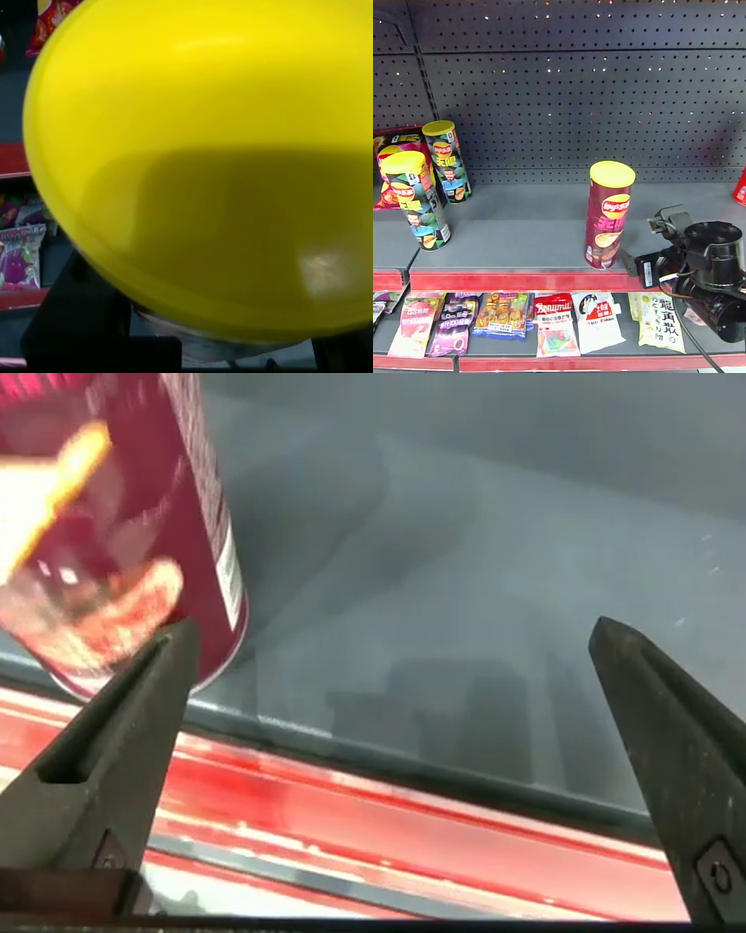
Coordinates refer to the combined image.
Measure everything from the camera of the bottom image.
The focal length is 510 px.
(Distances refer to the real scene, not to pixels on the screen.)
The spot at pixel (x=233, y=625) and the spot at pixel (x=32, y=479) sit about 0.09 m from each other.
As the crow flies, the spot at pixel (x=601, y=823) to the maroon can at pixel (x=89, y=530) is 0.16 m.
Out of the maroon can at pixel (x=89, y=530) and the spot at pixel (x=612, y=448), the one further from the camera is the spot at pixel (x=612, y=448).
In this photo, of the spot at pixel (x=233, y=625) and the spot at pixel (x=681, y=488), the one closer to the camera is the spot at pixel (x=233, y=625).
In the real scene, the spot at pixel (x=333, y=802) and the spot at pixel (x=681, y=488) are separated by 0.21 m, point to point.
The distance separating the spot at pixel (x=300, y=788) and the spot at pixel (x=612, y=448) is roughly 0.21 m.
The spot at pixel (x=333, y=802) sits 0.16 m from the camera.
